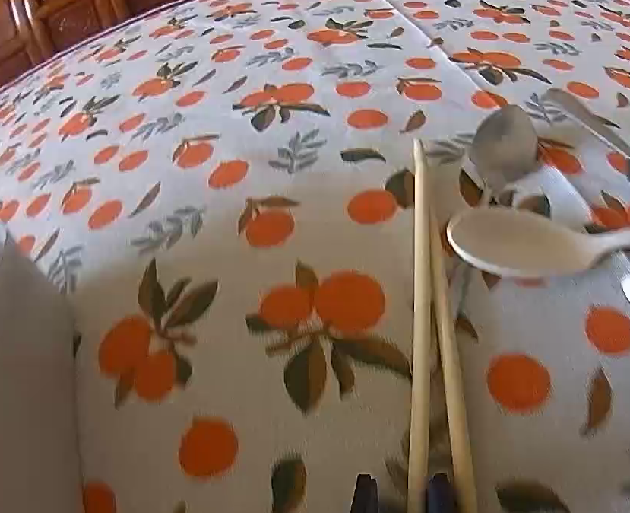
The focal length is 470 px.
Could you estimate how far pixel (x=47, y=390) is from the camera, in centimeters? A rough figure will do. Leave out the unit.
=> 14
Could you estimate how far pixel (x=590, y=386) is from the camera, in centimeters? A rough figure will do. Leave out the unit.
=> 13
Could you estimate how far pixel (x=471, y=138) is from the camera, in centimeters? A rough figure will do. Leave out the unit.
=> 22
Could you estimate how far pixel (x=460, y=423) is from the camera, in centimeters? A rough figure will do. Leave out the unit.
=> 12
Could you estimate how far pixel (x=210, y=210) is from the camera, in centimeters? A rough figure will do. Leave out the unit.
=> 21
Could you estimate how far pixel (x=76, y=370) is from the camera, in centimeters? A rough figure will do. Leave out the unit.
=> 17
